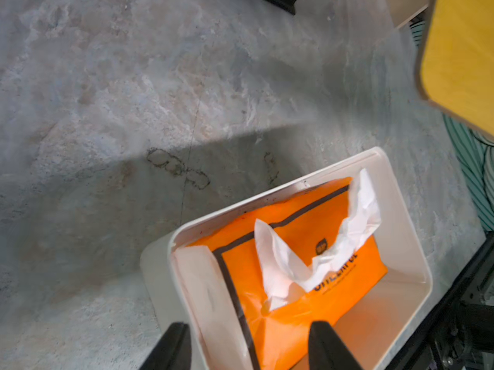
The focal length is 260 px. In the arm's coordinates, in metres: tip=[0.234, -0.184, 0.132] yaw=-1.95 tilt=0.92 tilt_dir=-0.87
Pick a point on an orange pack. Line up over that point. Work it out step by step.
Orange pack: pixel (304, 219)
Where the gripper would land: (163, 304)
Offset right in the image ≈ 0.069 m
Offset up in the image ≈ 0.053 m
Image right, in the arm's axes = (cos(yaw), sin(yaw)) = (cos(-1.95), sin(-1.95)) = (-0.370, -0.929)
Image up, in the arm's axes = (-sin(yaw), cos(yaw)) = (0.929, -0.370)
Move = offset right × image right + offset up × image up = 0.069 × (-0.370, -0.929) + 0.053 × (0.929, -0.370) = (0.024, -0.084) m
Target = tip + move = (0.234, -0.184) + (0.024, -0.084) = (0.258, -0.268) m
Length of the move = √(0.024² + (-0.084)²) = 0.087 m
Lined up already (within 0.02 m)? 0.087 ≥ 0.02, so no
